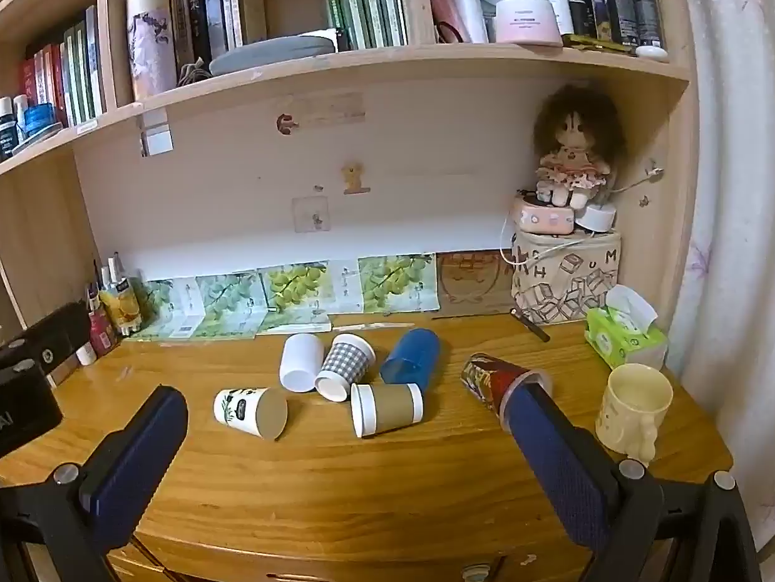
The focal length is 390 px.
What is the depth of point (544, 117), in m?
0.609
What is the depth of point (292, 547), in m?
0.329
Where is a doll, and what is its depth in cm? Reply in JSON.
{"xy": [578, 131], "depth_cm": 53.9}
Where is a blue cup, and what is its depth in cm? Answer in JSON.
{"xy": [411, 363], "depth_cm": 53.4}
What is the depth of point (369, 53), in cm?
35.4
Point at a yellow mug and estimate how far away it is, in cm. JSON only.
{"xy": [623, 431], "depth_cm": 33.8}
